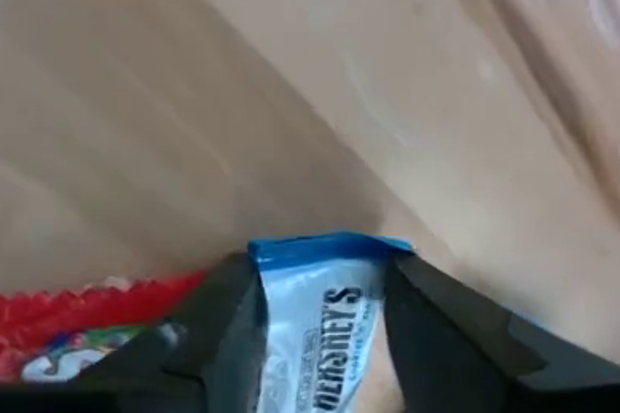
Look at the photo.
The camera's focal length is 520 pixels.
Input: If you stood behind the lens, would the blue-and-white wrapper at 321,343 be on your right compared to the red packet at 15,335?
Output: yes
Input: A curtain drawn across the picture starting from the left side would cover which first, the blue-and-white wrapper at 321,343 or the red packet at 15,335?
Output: the red packet
